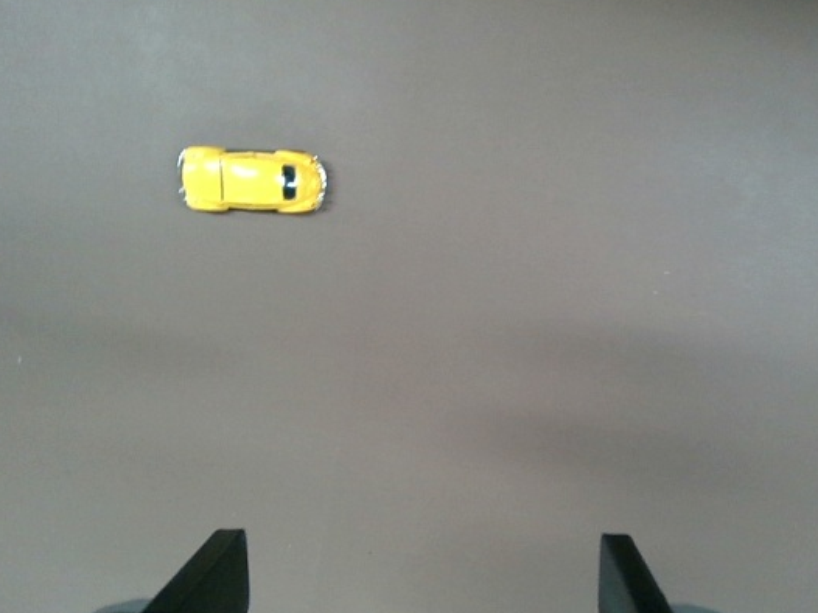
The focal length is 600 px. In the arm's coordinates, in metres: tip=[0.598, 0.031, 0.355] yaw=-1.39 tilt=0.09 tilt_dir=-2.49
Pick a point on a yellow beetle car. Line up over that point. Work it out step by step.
Yellow beetle car: at (283, 181)
Going straight down, the gripper lands at: (433, 316)
Gap right in the image: about -0.109 m
Gap up in the image: about 0.109 m
Image right, in the arm's axes = (cos(yaw), sin(yaw)) = (cos(-1.39), sin(-1.39)) = (0.180, -0.984)
Image up, in the arm's axes = (-sin(yaw), cos(yaw)) = (0.984, 0.180)
Move = gap right * image right + gap up * image up = -0.109 * (0.180, -0.984) + 0.109 * (0.984, 0.180) = (0.088, 0.127) m
Target = tip + move = (0.598, 0.031) + (0.088, 0.127) = (0.686, 0.158) m
Distance to move = sqrt(0.088^2 + 0.127^2) = 0.155 m
Lined up before moving (within 0.02 m)? 0.155 >= 0.02, so no
